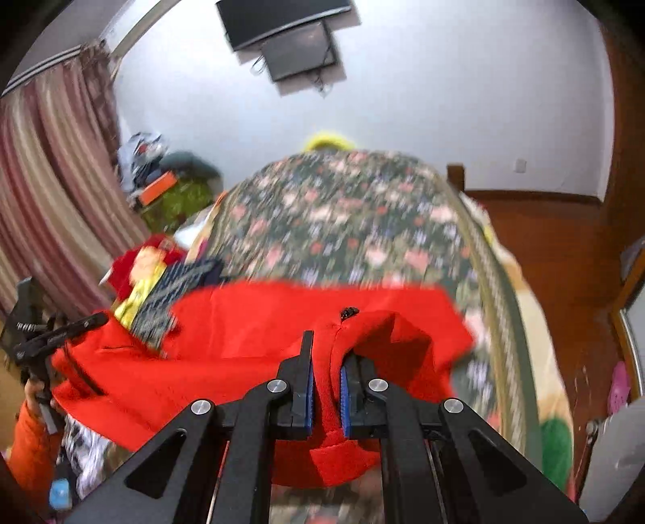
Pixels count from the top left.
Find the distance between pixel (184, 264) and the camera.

62.4 cm from the camera.

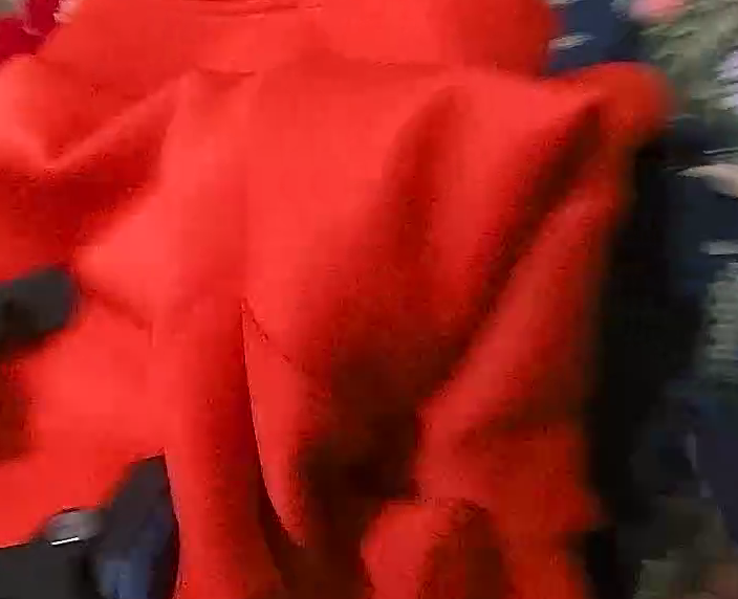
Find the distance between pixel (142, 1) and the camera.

19.5 cm from the camera.

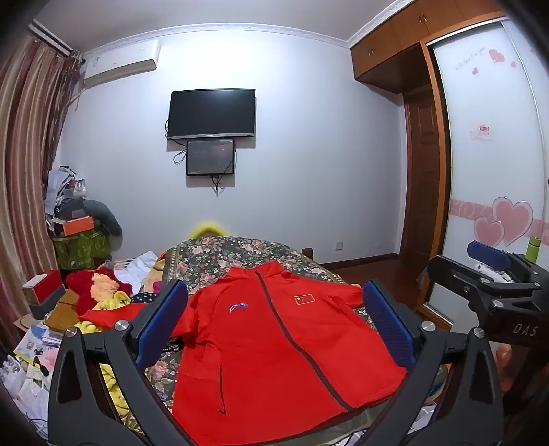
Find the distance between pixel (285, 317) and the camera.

55.8 cm from the camera.

